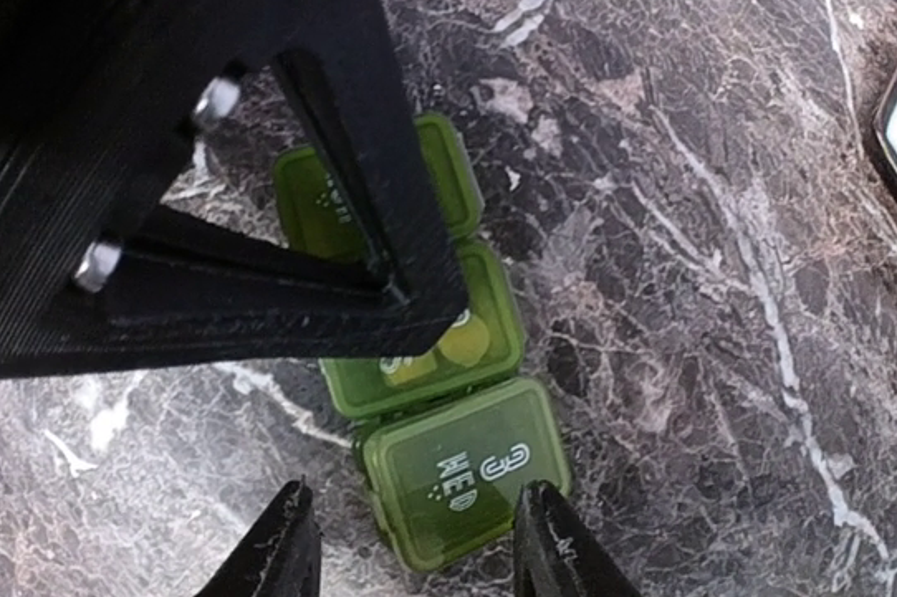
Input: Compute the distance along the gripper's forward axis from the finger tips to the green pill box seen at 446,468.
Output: Around 0.3 in forward.
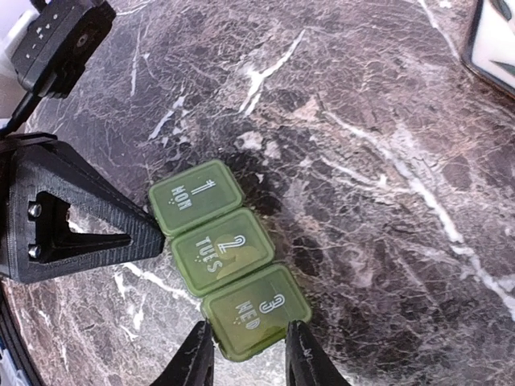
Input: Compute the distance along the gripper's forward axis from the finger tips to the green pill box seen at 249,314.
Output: Around 0.3 in forward.
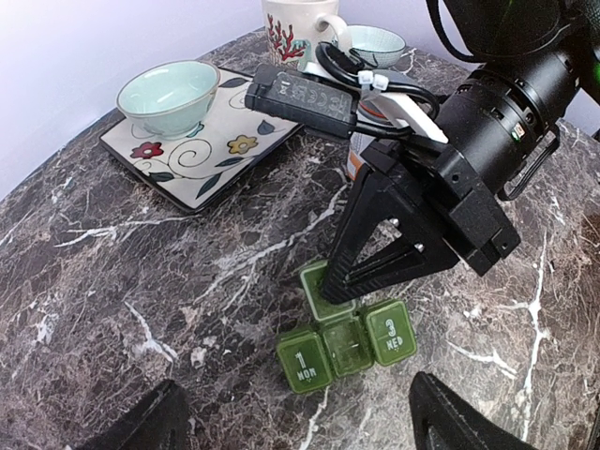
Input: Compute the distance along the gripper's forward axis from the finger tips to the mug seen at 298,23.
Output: Around 12.1 in forward.
